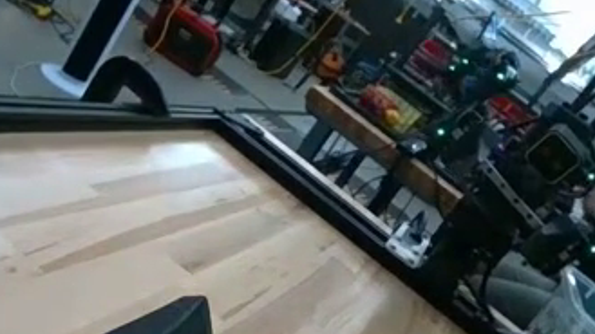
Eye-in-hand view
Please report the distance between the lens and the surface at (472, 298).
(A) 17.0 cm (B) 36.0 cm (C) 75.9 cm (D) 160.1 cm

C

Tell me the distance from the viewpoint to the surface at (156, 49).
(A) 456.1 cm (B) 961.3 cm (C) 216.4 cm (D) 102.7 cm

A

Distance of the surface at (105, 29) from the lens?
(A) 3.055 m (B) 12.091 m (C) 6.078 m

A

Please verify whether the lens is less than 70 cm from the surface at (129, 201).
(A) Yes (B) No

A

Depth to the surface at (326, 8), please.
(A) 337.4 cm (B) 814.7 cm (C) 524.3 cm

C

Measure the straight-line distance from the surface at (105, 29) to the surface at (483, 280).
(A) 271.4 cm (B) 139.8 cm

A

